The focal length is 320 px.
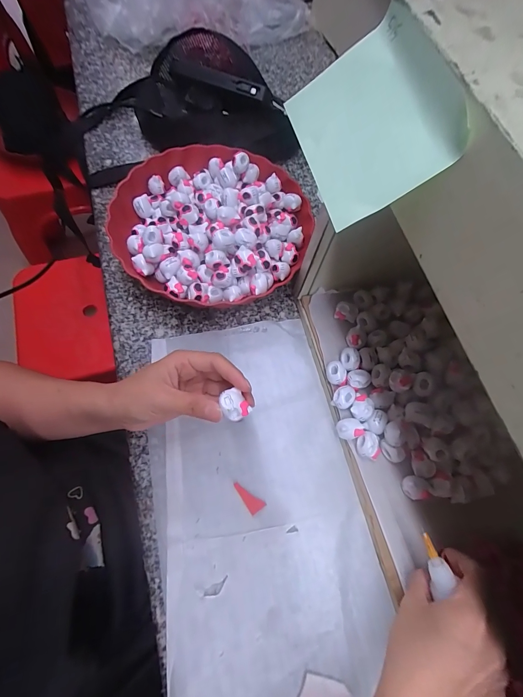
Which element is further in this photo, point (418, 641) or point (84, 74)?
point (84, 74)

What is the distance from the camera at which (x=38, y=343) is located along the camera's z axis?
2.203ft

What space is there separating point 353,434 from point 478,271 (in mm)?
215

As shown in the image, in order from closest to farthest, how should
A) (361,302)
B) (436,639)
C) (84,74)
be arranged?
(436,639), (361,302), (84,74)

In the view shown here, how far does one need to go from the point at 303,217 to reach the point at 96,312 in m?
0.501

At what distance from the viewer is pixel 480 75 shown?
14.2cm

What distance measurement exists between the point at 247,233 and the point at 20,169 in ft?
2.897

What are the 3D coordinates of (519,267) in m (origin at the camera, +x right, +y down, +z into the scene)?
(0.102, -0.032, 0.129)

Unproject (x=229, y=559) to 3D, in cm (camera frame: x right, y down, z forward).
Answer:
(-2.9, 19.4, 29.8)

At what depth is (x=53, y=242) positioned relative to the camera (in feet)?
4.565

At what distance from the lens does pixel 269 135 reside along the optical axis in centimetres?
52.7

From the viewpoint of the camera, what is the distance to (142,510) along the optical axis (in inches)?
12.29

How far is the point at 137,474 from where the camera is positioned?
323 mm

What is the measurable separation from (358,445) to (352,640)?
0.533ft

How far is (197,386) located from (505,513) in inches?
12.75

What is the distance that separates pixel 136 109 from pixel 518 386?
673 millimetres

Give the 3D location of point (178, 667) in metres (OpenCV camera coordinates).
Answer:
(-0.068, 0.263, 0.268)

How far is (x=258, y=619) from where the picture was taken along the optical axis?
0.930ft

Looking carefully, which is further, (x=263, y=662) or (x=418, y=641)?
(x=263, y=662)

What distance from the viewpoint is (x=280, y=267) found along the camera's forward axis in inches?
15.55

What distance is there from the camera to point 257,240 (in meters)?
0.391

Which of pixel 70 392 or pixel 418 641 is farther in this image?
pixel 70 392

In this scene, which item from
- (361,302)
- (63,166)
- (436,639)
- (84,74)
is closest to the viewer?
(436,639)
